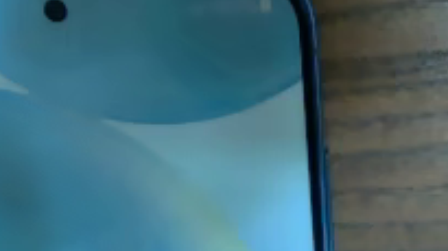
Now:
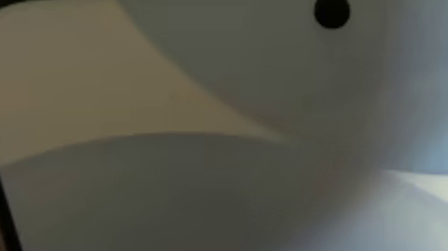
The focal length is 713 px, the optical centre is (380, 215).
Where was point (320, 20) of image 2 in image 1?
[48, 16]
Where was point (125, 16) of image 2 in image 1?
out of view
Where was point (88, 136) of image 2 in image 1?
out of view
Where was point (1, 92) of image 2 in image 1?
out of view
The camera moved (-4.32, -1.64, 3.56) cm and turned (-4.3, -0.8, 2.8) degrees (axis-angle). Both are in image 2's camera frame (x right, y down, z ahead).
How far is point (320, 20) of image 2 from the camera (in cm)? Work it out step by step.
Same point in image 1: (48, 16)
Lens distortion: small
Without the rotation = (48, 16) rotated by (4.3, 0.8, -2.8) degrees = (42, -25)
Disparity in x = 42 - 320 = -278 px
Pixels from centre = 42 - 380 = -338 px
Depth = (focal length · move right - pixels from centre · move ahead) / disparity = (713 · (-4.32) - (-338) · 3.56) / (-278) = (-3080.16 - (-1203.28)) / (-278) = -1876.88 / (-278) = 6.8 cm
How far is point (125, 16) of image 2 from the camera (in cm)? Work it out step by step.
Same point in image 1: out of view, so can't triangulate
Estimated depth ≈ 6.6 cm
